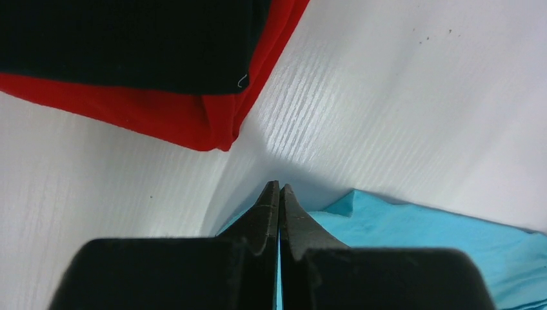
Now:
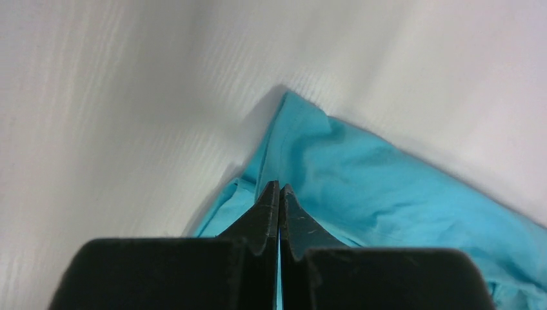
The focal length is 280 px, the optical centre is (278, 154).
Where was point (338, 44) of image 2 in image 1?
hidden
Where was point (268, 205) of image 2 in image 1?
on the gripper
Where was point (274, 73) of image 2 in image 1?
hidden
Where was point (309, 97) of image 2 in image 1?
hidden
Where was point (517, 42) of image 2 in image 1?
[424, 192]
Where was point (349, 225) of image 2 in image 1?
out of view
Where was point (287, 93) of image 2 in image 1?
hidden
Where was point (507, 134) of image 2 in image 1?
hidden
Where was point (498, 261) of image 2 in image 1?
out of view
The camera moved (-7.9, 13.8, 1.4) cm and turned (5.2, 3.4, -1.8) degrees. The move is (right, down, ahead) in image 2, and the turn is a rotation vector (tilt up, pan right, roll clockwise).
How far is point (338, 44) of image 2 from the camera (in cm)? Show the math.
In image 1: hidden, so can't triangulate
Depth ≈ 17.3 cm
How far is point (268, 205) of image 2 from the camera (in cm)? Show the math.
In image 1: it moves with the camera, so can't triangulate
Depth ≈ 10.9 cm
